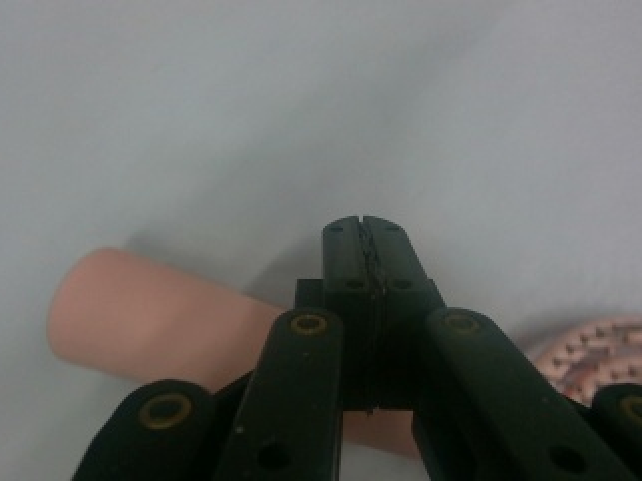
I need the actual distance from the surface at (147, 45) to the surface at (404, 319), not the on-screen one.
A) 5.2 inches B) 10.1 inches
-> A)
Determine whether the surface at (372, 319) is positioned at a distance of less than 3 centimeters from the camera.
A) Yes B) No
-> B)
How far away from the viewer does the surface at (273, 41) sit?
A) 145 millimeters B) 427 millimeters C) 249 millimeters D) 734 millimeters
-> A)
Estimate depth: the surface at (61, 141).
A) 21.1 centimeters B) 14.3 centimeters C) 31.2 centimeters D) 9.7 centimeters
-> B)
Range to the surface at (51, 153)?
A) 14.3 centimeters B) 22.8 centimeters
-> A)
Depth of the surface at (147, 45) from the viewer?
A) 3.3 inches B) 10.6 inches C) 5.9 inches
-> C)
